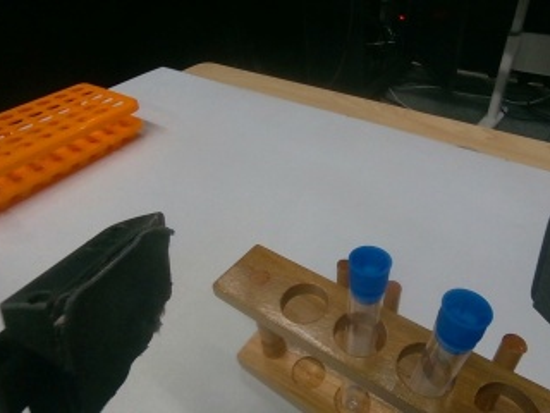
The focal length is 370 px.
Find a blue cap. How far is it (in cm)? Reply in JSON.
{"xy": [370, 260], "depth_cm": 14.3}
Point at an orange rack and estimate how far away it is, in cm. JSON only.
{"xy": [16, 150], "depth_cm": 38.0}
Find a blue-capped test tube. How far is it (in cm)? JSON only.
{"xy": [466, 310], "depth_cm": 12.4}
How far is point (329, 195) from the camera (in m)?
0.373
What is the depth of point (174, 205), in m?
0.374
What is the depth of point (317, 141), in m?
0.452
